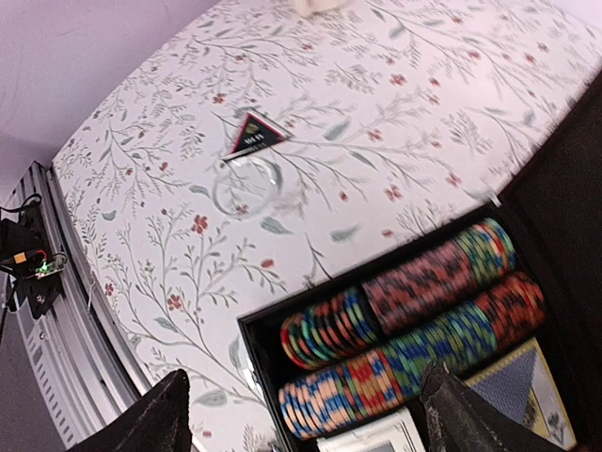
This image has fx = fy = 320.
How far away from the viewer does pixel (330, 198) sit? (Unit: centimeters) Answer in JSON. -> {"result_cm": 27.2}
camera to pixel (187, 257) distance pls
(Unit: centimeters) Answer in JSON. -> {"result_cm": 28.5}
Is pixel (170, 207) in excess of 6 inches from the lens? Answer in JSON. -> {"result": true}
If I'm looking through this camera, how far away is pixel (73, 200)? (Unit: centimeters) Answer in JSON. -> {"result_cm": 36.6}
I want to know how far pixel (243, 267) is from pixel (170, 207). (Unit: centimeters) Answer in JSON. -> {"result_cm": 11.1}
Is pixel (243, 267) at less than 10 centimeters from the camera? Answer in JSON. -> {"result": false}
